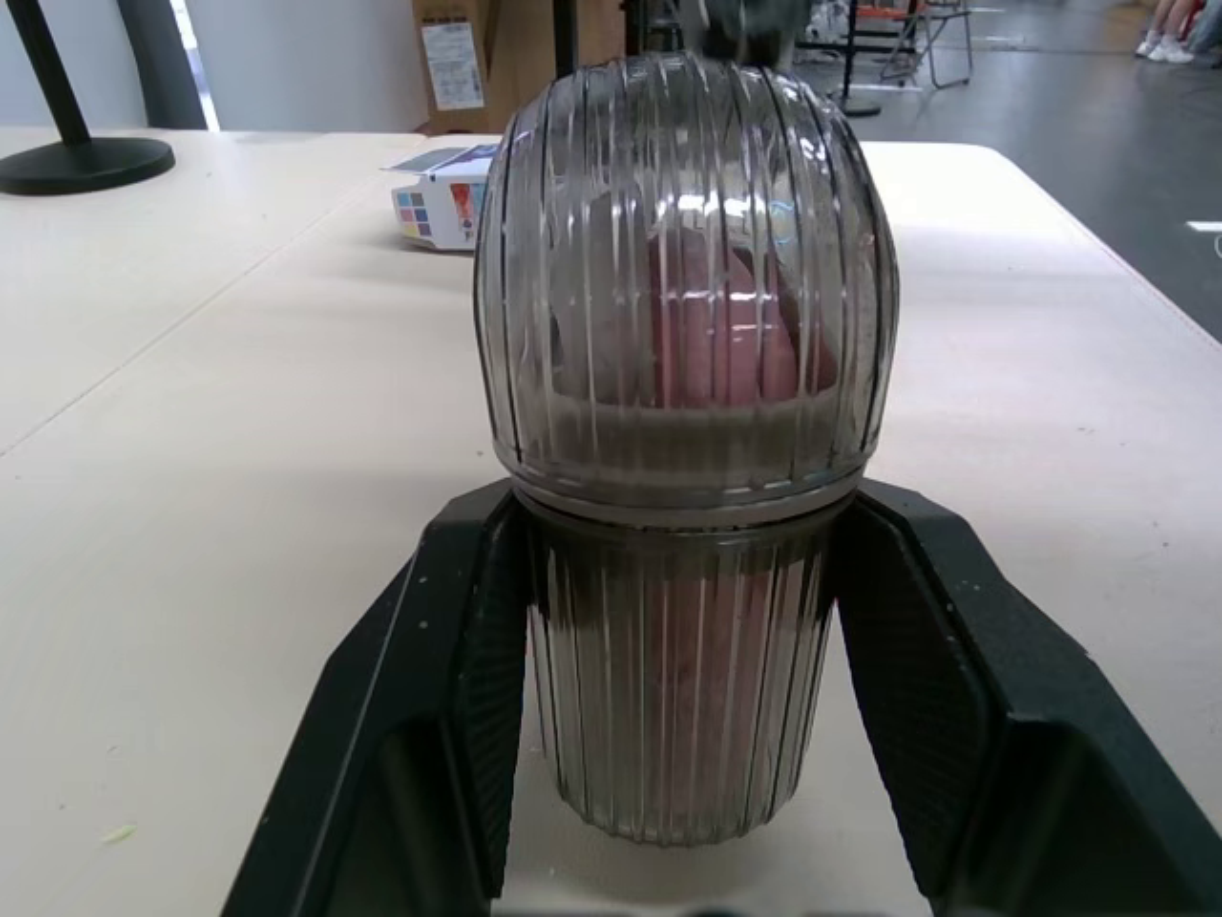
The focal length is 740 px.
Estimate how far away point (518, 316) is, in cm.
7.8
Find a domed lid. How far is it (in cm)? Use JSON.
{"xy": [684, 272], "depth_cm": 7.3}
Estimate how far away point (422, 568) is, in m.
0.073
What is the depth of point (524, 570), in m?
0.090
